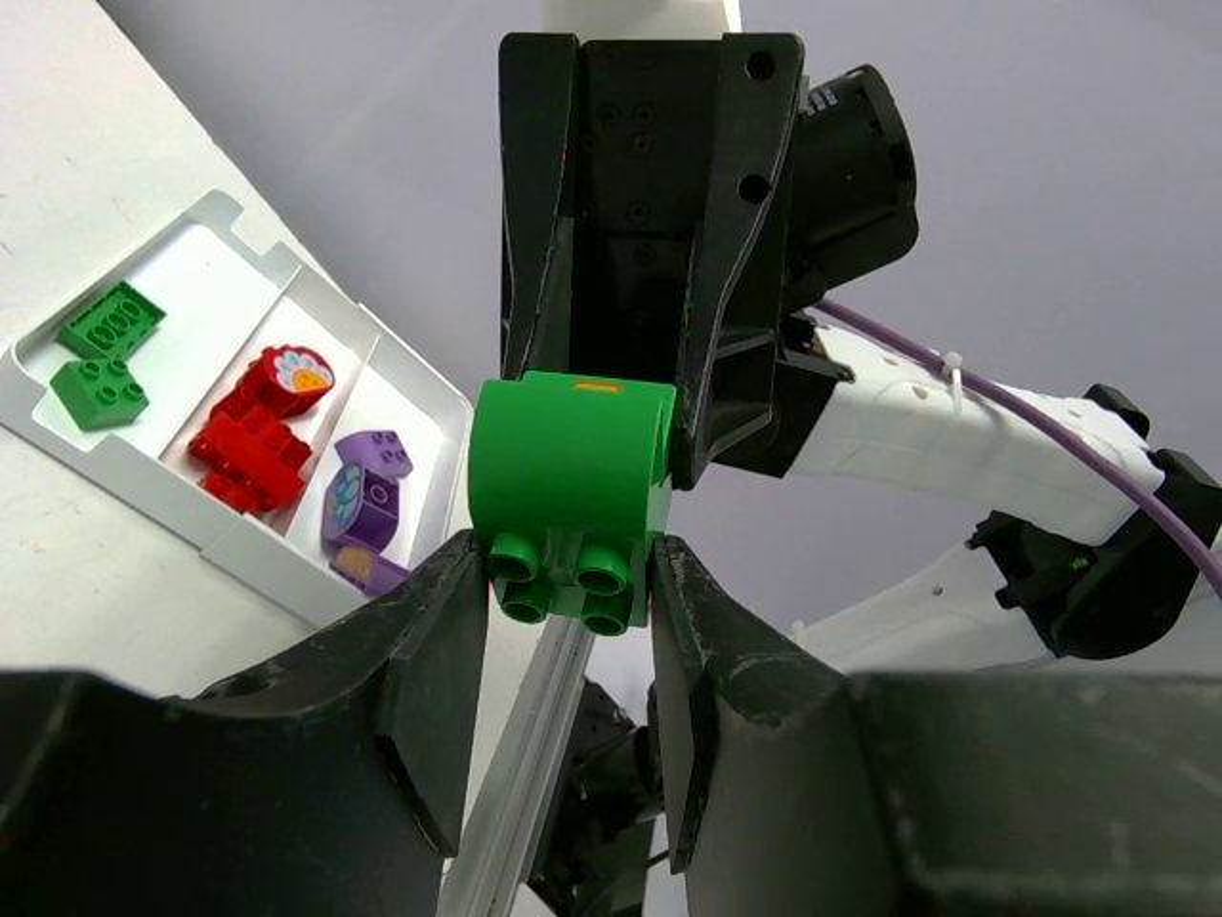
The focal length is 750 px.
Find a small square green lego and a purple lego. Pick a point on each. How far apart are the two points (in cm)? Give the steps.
Small square green lego: pixel (100, 392), depth ≈ 38.5 cm
Purple lego: pixel (375, 449), depth ≈ 55.5 cm
Difference across the image ≈ 9.7 cm
Depth difference = 55.5 - 38.5 = 17.0 cm
Total distance = √(difference across the image² + depth difference²) = √(9.7² + 17.0²) = 19.6 cm
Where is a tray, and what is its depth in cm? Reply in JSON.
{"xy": [231, 300], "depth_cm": 54.8}
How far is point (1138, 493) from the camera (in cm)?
35.3
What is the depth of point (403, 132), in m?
0.681
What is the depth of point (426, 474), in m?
0.625
